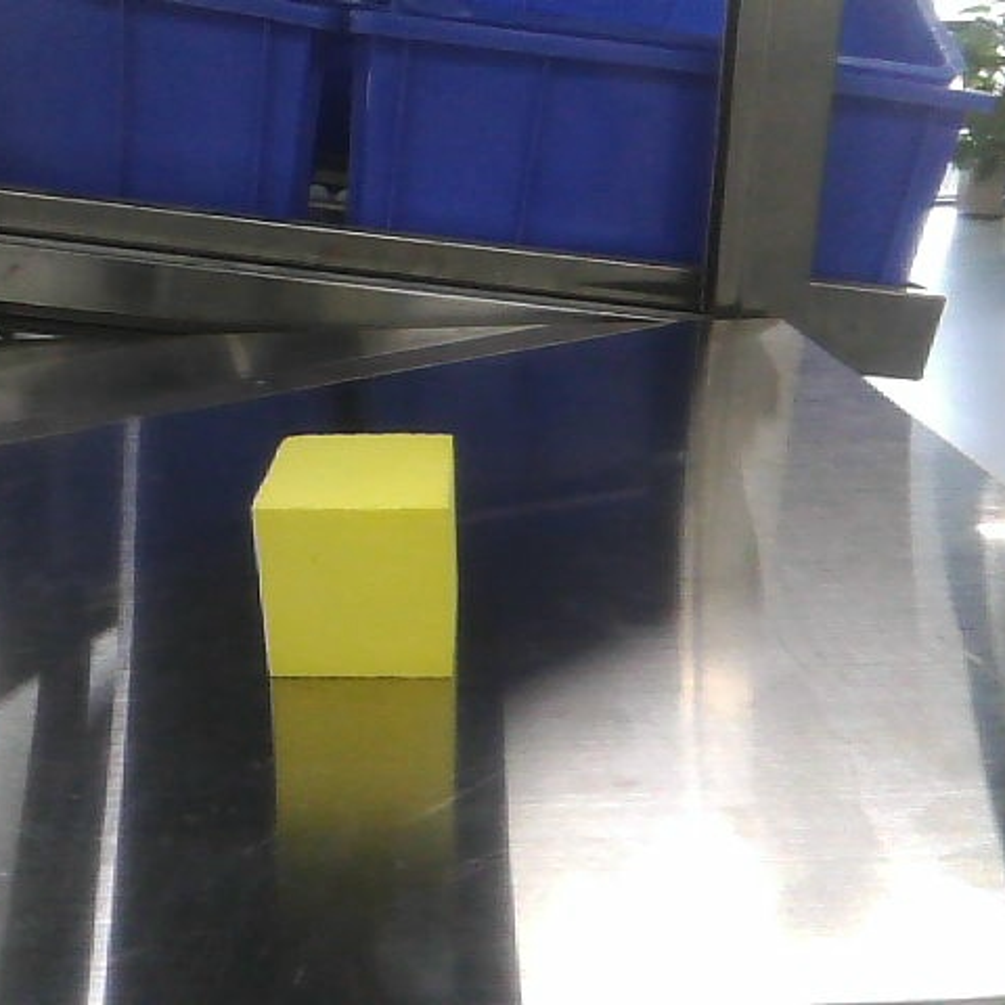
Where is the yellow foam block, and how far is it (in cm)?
(356, 537), 30.9 cm
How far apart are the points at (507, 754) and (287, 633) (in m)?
0.08
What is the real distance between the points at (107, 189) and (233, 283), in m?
0.15
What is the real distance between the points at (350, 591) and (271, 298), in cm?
44.8
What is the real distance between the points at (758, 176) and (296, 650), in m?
0.53
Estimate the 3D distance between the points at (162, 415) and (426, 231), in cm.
24.6
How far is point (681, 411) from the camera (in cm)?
83.3
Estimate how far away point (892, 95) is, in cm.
76.4
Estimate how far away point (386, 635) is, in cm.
32.2
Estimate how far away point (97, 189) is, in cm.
78.2
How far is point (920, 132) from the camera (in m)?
0.78
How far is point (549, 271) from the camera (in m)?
0.77
